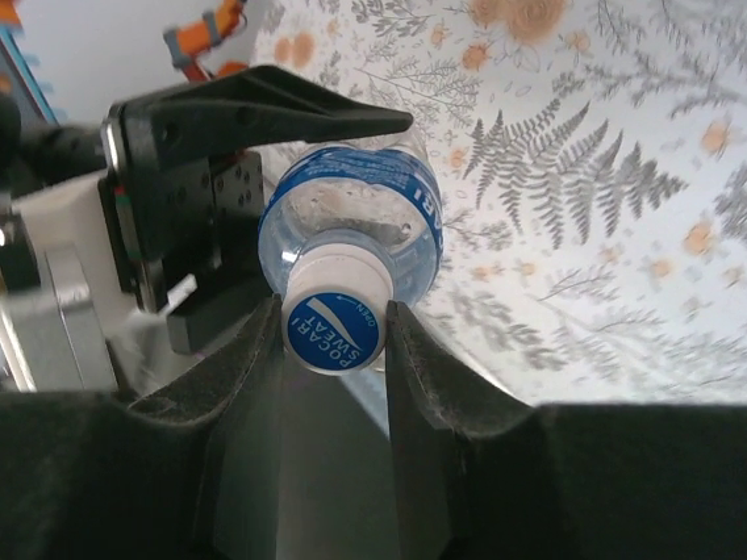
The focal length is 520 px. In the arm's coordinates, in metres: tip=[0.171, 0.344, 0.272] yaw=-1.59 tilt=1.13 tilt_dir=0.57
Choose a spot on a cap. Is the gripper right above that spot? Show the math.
Cap: pixel (332, 339)
Spot straight below the gripper: (660, 270)
Offset right in the image ≈ 0.009 m (as if seen from straight overhead; perspective puts the point's pixel left of the landing spot)
Offset up in the image ≈ -0.007 m
Image right, in the arm's axes = (cos(yaw), sin(yaw)) = (cos(-1.59), sin(-1.59)) = (-0.019, -1.000)
Image up, in the arm's axes = (-sin(yaw), cos(yaw)) = (1.000, -0.019)
Move = offset right × image right + offset up × image up = 0.009 × (-0.019, -1.000) + (-0.007) × (1.000, -0.019) = (-0.007, -0.009) m
Goal = tip + move = (0.171, 0.344) + (-0.007, -0.009) = (0.164, 0.335) m
Length of the move = √((-0.007)² + (-0.009)²) = 0.011 m
Lined up (within 0.02 m)? 0.011 < 0.02, so yes
